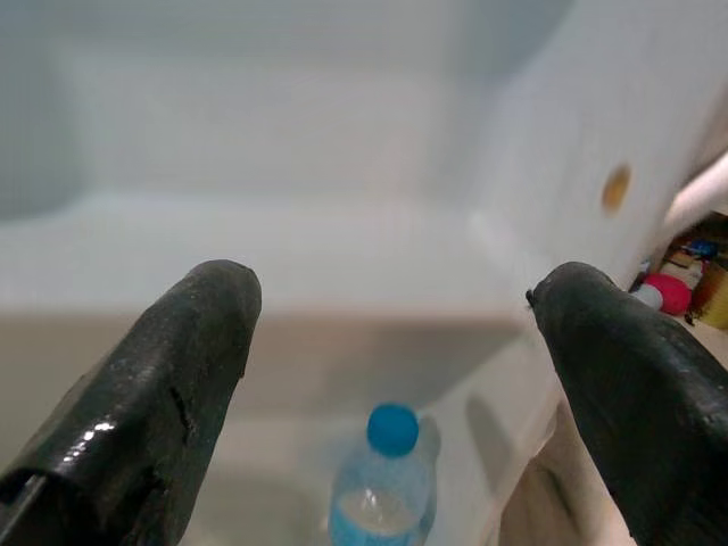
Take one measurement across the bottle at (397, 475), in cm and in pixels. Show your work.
True size ≈ 5.7 cm
Opposite edges: (338, 472), (436, 478)
Apparent size = √((436 - 338)² + (478 - 472)²) = 98 px
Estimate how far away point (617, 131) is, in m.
0.136
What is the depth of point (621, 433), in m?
0.071
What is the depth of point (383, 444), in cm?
23.2
